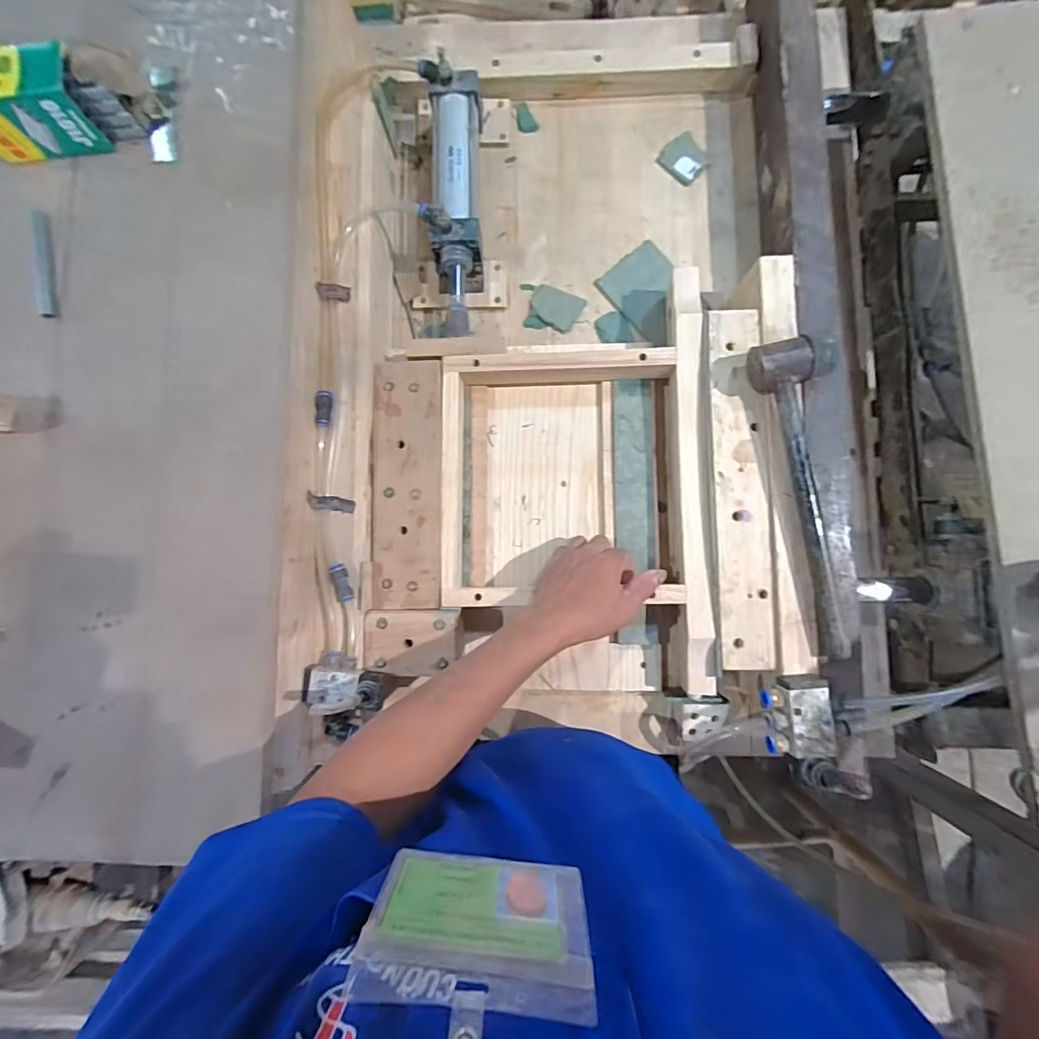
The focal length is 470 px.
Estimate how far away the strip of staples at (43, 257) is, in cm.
48.6
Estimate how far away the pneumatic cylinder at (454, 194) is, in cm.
59.0
